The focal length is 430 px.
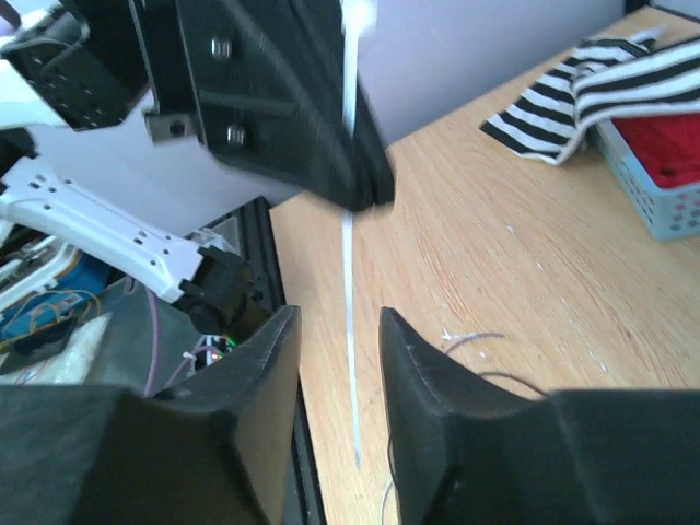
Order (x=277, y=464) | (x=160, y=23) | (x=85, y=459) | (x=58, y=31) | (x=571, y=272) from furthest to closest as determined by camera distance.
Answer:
(x=571, y=272) > (x=58, y=31) > (x=160, y=23) > (x=277, y=464) > (x=85, y=459)

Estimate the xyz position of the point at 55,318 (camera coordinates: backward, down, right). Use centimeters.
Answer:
(-84.9, 10.7, -59.4)

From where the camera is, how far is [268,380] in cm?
9.5

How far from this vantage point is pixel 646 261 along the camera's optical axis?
43.6 cm

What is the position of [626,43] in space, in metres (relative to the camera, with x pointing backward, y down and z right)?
(-0.589, -0.308, 0.380)

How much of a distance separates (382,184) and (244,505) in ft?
0.26

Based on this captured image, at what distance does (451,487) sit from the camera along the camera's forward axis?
5.7cm

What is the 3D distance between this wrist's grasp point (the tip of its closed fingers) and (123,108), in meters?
0.19

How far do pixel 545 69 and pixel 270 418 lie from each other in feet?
2.50

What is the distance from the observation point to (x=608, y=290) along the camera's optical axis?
43.5 cm

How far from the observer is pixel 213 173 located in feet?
2.53

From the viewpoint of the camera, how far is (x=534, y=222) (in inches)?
20.58

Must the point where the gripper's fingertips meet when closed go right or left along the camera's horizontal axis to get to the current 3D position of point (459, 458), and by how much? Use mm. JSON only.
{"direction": "right", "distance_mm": 18}

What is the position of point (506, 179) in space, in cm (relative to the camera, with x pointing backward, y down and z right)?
(-58.4, -11.6, 21.0)

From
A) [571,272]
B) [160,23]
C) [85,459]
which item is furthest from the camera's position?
[571,272]

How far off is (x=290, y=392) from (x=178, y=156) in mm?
709

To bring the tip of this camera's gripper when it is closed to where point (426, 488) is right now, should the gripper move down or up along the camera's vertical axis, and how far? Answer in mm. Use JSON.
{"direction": "down", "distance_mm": 17}

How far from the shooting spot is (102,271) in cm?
85.2

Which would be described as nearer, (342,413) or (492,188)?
(342,413)

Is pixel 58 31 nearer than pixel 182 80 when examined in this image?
No

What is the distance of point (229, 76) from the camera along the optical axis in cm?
13.4

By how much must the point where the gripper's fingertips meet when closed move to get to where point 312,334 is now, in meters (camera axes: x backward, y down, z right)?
(-0.413, 0.072, -0.047)

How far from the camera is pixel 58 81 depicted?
0.769 ft

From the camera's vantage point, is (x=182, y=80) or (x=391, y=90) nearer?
(x=182, y=80)

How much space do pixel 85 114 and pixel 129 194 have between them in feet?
1.88

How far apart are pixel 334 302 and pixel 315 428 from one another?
16.7 cm
